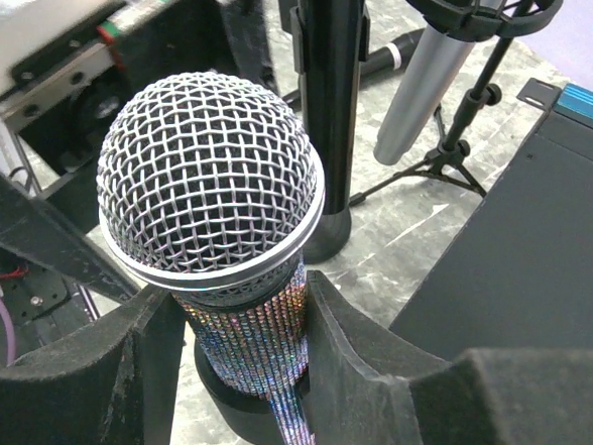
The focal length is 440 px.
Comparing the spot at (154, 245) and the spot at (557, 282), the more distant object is the spot at (557, 282).
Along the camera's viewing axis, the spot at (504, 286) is 335 mm out.
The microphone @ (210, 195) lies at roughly 82 mm from the camera.
